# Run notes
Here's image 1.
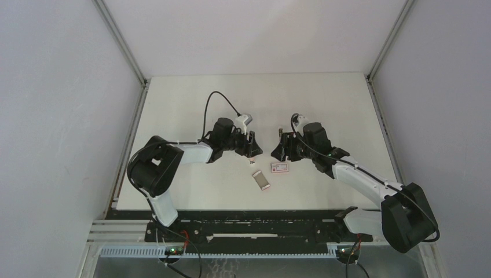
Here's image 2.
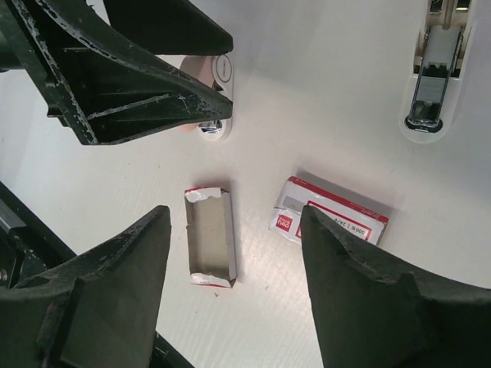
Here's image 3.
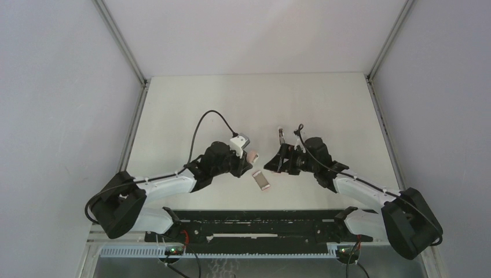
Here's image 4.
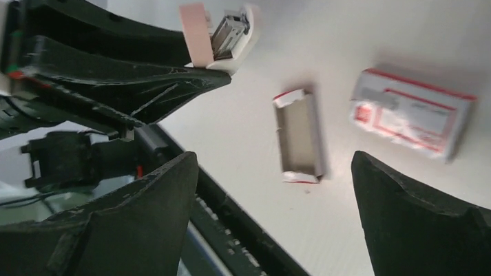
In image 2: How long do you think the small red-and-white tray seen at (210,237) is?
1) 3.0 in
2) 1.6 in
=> 1
